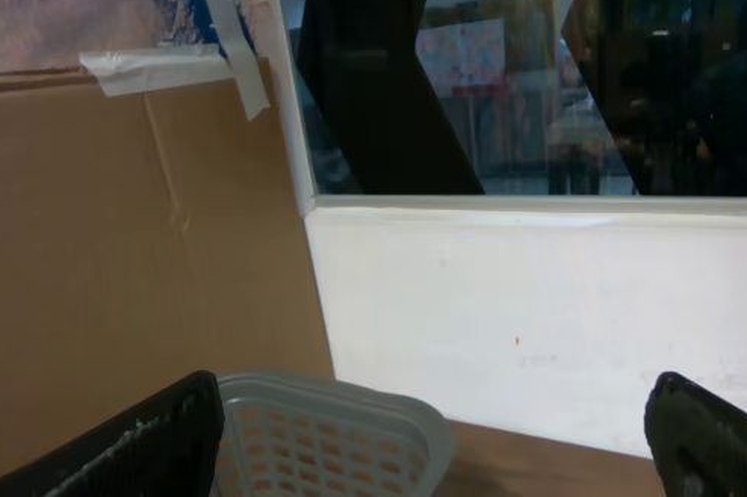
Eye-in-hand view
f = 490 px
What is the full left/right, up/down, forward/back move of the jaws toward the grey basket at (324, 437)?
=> Go 10.5 cm to the left, 33.3 cm down and 27.4 cm forward.
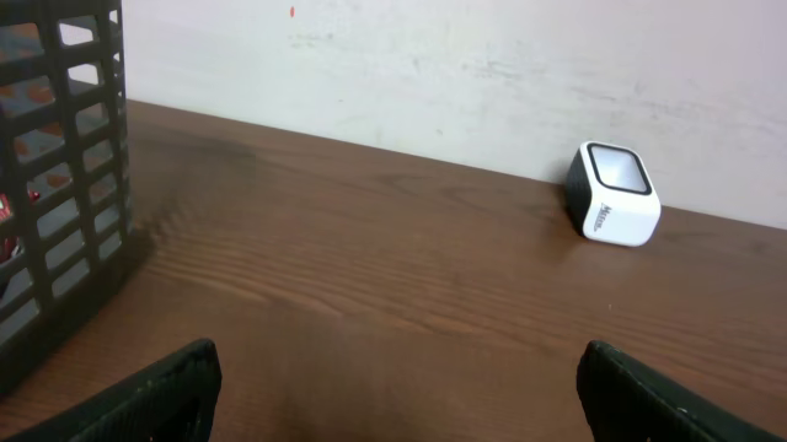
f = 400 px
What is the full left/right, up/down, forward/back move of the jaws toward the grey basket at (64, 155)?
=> Go 17.3 cm to the left, 1.2 cm up and 12.9 cm forward.
